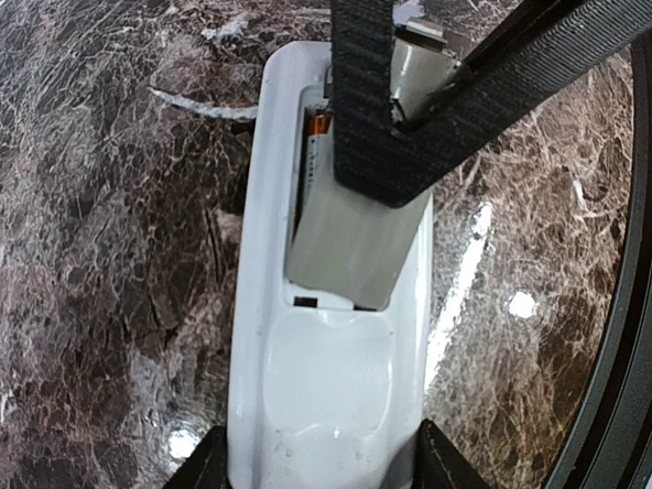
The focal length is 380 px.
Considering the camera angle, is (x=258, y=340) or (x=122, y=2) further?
(x=122, y=2)

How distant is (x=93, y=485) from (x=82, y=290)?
0.065m

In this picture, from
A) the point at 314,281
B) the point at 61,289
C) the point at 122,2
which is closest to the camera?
the point at 314,281

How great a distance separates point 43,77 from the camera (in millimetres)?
118

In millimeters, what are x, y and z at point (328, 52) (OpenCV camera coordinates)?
(1, -56, 101)

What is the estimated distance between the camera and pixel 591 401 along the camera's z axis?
0.329 ft

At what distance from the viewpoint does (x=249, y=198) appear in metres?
0.094

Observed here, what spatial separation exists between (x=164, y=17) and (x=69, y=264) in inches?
4.06

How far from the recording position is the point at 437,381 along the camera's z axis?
0.101 meters

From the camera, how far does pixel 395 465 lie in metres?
0.080

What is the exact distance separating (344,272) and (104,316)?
7.7cm

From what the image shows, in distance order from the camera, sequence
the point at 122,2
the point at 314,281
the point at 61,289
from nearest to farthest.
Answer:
the point at 314,281, the point at 61,289, the point at 122,2

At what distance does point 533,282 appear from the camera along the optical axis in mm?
108

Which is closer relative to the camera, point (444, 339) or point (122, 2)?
point (444, 339)

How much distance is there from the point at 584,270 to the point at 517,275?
29 millimetres

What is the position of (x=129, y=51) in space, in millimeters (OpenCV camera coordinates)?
(-76, -76, 121)

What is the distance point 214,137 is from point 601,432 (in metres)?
0.168

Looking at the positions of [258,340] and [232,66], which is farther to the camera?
[232,66]

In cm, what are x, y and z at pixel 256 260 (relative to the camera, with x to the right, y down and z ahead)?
(-1.7, 0.4, 8.9)

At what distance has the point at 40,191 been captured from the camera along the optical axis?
0.354 feet

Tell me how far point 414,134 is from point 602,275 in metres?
0.100

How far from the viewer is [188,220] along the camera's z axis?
0.354ft

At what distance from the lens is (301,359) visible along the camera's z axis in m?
0.082
